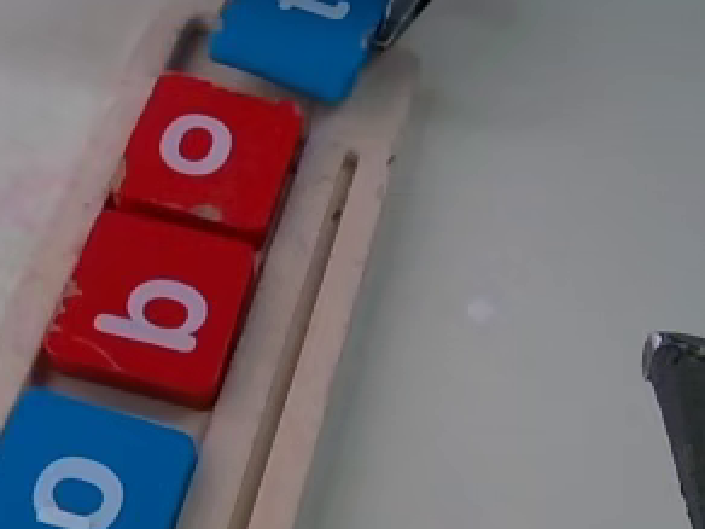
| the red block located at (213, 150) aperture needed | 3 cm |
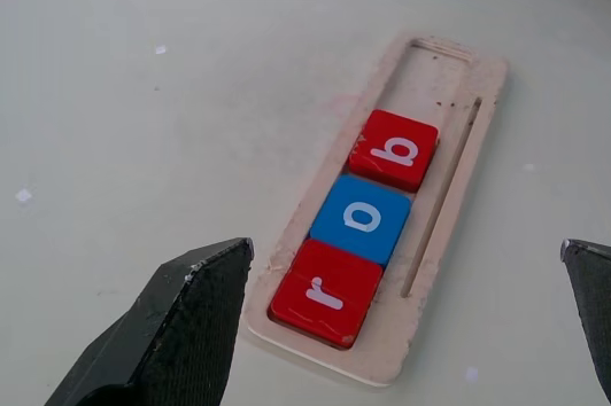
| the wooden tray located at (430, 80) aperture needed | 6 cm |
